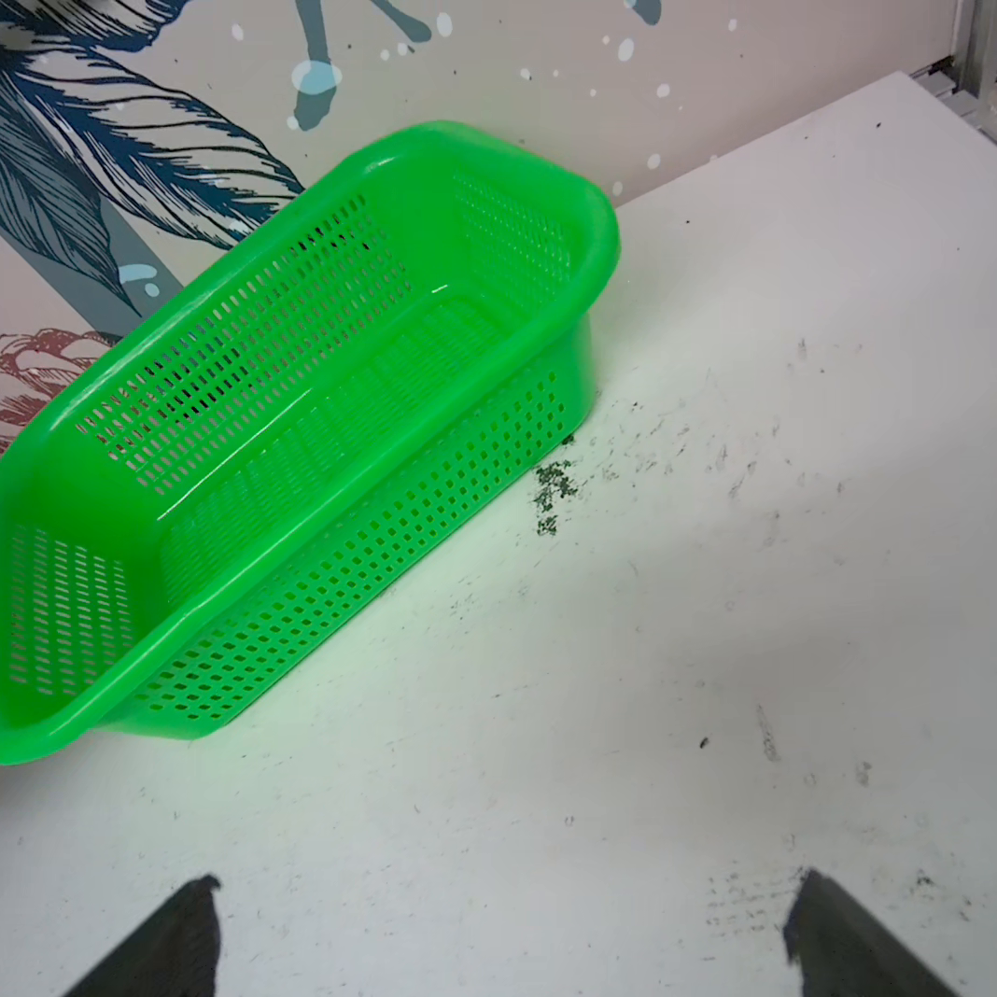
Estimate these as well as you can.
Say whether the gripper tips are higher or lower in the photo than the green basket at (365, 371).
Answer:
lower
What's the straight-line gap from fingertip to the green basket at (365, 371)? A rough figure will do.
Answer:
17 in
